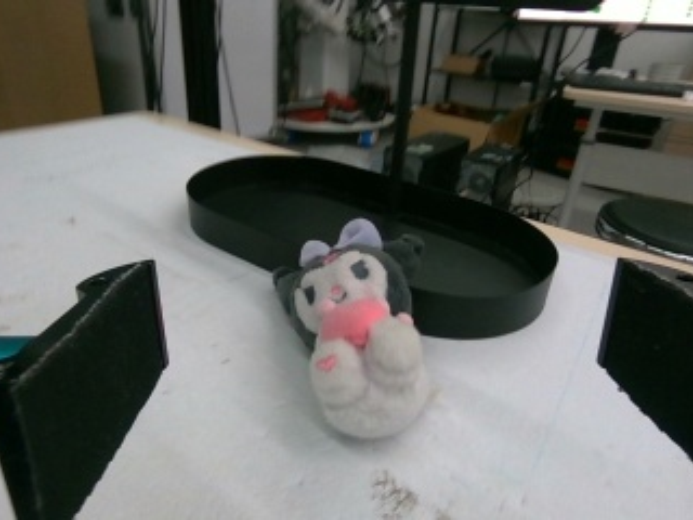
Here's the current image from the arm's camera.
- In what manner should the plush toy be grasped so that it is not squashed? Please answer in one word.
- Gently
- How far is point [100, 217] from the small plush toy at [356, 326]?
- It comes to 284 millimetres.
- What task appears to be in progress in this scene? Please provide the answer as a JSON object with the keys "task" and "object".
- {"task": "approaching an object, apparently to grasp it", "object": "plush toy"}
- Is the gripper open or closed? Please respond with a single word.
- Open
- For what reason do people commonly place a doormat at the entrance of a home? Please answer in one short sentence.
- A doormat allows people to wipe dirt and moisture from their shoes before entering.
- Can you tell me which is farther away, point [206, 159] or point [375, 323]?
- The farther one is point [206, 159].
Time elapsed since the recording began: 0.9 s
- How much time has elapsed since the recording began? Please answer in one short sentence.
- 0.9 seconds have elapsed since the recording began.
